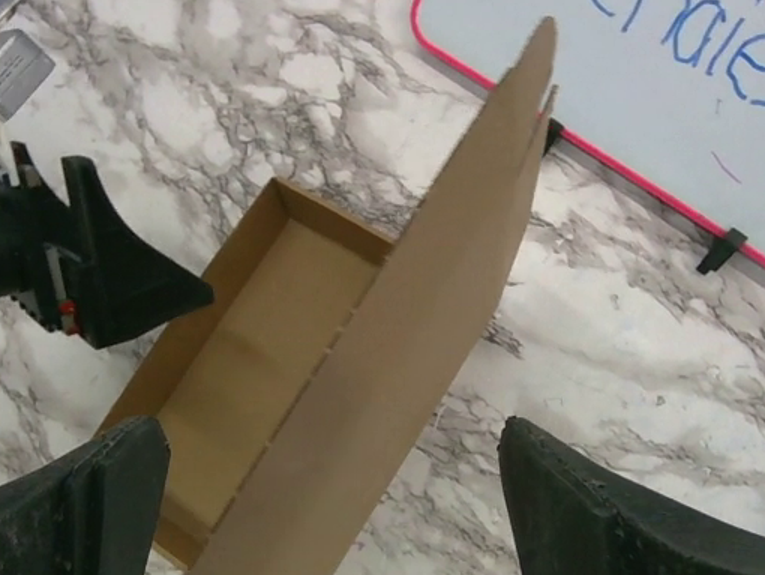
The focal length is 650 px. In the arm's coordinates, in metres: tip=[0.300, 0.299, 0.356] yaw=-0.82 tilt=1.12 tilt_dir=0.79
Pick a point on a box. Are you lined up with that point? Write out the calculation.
Box: pixel (272, 379)
Spot straight below the gripper: (394, 485)
Offset right in the image ≈ -0.091 m
Offset up in the image ≈ 0.080 m
Image right, in the arm's axes = (cos(yaw), sin(yaw)) = (cos(-0.82), sin(-0.82)) = (0.682, -0.731)
Image up, in the arm's axes = (-sin(yaw), cos(yaw)) = (0.731, 0.682)
Move = offset right × image right + offset up × image up = -0.091 × (0.682, -0.731) + 0.080 × (0.731, 0.682) = (-0.004, 0.121) m
Goal = tip + move = (0.300, 0.299) + (-0.004, 0.121) = (0.296, 0.420) m
Length of the move = √((-0.004)² + 0.121²) = 0.121 m
Lined up (within 0.02 m)? 0.121 ≥ 0.02, so no
